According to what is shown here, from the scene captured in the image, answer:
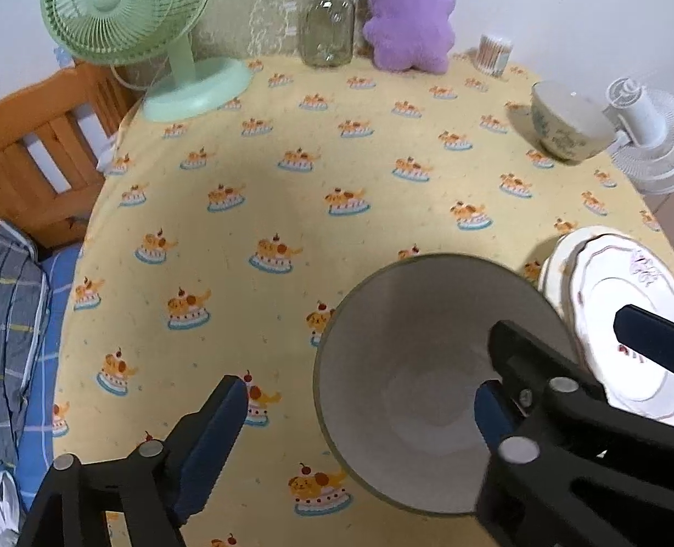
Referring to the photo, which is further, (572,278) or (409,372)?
(572,278)

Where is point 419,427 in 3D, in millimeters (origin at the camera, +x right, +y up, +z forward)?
(43, -81, 161)

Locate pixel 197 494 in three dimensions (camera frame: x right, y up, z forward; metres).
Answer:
(-0.039, -0.058, 0.071)

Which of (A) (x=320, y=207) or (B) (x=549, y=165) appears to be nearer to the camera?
(A) (x=320, y=207)

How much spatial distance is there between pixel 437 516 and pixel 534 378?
0.075 metres

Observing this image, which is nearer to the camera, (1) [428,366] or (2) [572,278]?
(1) [428,366]

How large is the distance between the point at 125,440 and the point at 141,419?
2.3cm

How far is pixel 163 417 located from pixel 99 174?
62.0 cm

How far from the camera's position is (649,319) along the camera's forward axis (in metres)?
0.094

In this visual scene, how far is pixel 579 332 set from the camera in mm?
179

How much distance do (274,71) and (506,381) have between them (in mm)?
507

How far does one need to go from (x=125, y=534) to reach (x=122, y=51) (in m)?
0.453

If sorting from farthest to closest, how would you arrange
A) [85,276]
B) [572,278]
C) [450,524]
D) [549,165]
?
[549,165], [85,276], [572,278], [450,524]

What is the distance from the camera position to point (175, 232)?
0.282 metres

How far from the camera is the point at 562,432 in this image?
0.058 m

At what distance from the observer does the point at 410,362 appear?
0.570ft

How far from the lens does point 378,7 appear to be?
378mm

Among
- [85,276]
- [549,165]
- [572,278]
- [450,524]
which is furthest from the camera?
[549,165]

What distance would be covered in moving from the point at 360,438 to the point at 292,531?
0.326ft

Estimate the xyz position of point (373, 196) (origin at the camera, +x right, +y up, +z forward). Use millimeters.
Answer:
(33, 70, 302)

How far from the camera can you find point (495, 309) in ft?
0.527

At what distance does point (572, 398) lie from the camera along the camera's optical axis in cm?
6.0

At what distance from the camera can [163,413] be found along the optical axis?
202 mm
